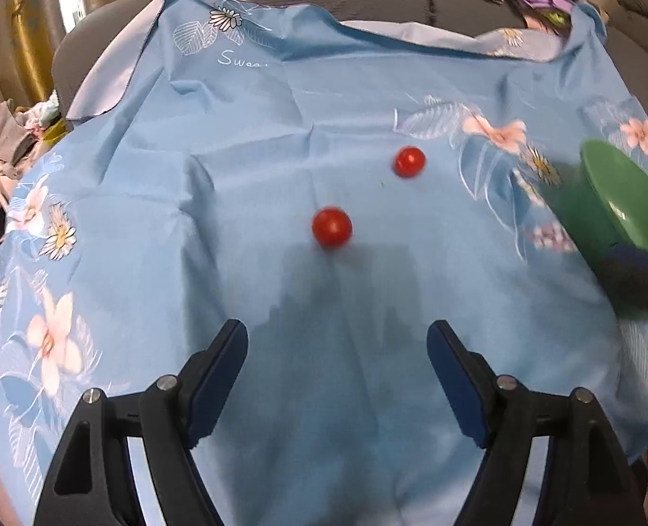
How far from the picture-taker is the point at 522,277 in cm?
18.9

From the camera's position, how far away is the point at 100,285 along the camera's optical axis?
0.594 feet

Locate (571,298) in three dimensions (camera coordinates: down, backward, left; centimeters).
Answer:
(2.9, -15.7, -18.3)

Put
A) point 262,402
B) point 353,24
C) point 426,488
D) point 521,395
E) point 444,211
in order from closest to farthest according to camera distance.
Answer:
point 521,395 → point 426,488 → point 262,402 → point 444,211 → point 353,24

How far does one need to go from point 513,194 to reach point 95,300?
1.184 feet

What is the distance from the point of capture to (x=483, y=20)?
376 millimetres

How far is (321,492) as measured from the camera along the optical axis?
0.117m

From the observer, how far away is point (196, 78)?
1.090 ft

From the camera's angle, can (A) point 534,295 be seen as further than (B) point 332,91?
No

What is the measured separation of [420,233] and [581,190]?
0.144 meters

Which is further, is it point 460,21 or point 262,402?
point 460,21

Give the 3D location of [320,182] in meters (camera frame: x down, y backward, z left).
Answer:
(-0.069, -0.241, 0.003)

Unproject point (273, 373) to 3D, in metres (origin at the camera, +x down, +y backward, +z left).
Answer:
(0.065, -0.160, 0.030)

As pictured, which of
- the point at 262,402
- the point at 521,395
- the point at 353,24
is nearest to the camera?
the point at 521,395

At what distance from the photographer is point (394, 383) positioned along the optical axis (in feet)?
0.516

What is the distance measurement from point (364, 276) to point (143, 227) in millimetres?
166

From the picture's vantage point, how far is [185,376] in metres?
0.078

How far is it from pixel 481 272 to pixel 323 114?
20.6 centimetres

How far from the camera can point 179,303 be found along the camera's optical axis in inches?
6.03

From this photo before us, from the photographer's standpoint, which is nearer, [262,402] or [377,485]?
[377,485]

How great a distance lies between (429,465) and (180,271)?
177 mm

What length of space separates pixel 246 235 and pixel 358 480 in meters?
0.179

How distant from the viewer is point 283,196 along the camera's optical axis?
0.759 ft
